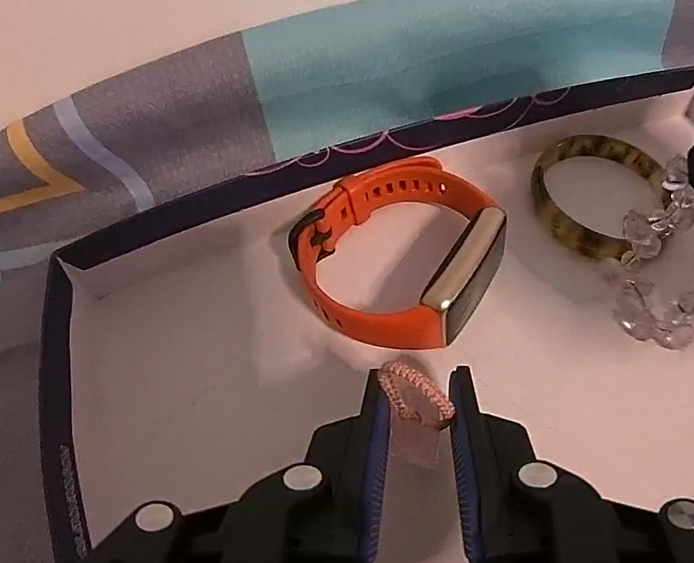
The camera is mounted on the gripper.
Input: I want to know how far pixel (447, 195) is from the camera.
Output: 0.168 m
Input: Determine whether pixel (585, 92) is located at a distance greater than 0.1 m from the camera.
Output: Yes
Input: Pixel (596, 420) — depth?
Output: 0.126 m
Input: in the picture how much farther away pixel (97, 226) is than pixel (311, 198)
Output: 0.057 m
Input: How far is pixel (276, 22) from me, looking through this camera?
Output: 0.196 m
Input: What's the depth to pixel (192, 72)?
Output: 0.192 m
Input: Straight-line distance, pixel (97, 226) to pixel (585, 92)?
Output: 0.237 m
